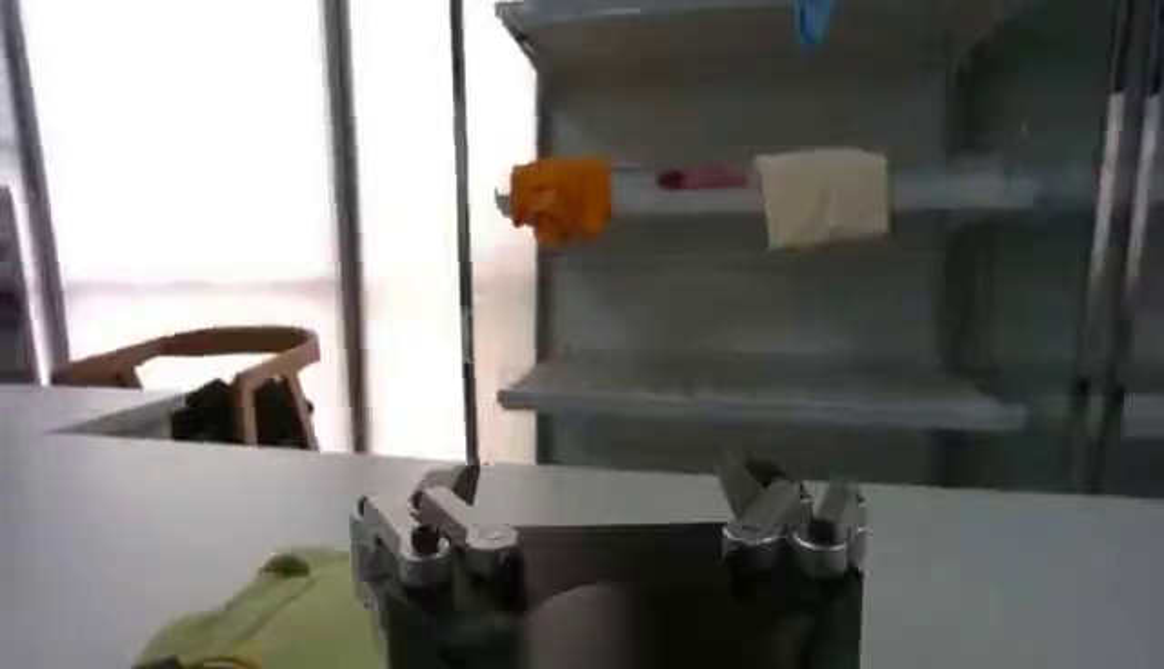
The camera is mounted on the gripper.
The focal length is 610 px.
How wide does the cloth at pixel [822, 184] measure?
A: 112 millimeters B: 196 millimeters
B: 196 millimeters
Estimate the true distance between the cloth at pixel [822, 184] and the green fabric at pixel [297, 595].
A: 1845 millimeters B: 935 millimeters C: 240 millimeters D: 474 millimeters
B: 935 millimeters
